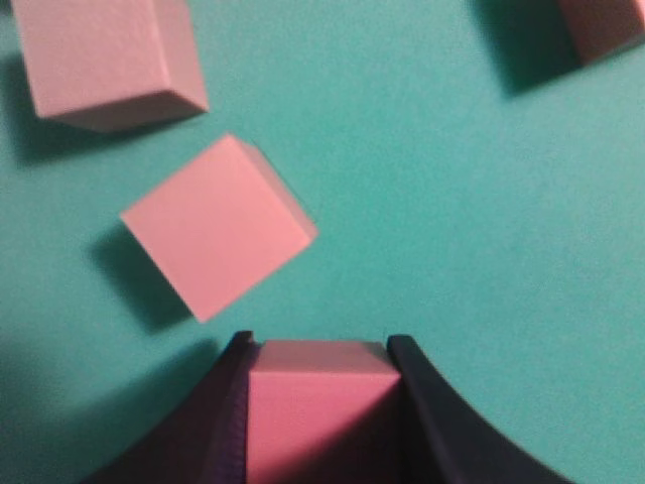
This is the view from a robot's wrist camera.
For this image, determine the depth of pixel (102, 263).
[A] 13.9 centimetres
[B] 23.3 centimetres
[A]
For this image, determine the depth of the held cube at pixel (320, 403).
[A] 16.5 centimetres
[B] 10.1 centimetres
[B]
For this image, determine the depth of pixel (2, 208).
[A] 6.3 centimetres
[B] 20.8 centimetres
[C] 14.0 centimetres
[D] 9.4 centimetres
[C]
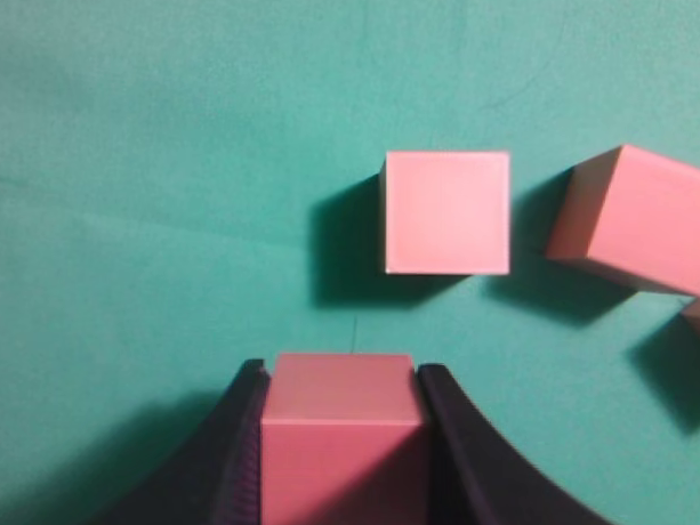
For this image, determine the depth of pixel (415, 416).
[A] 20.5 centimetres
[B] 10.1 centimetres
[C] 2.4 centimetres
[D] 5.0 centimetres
[B]
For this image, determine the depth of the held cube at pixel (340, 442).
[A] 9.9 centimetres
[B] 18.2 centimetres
[A]
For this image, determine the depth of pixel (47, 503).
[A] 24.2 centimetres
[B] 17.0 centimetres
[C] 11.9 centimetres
[B]
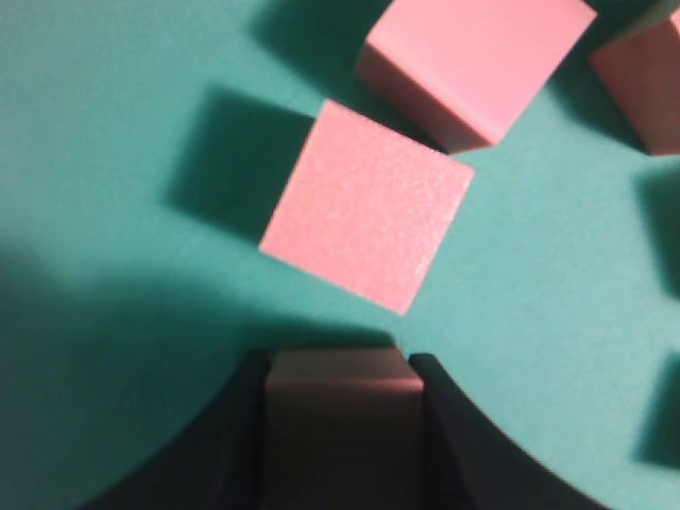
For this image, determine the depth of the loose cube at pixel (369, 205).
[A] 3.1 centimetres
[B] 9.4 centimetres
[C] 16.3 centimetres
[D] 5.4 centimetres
[B]
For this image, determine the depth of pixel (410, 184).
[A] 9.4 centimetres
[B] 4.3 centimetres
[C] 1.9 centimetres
[A]
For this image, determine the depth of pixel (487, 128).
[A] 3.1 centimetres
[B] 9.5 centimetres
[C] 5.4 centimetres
[B]
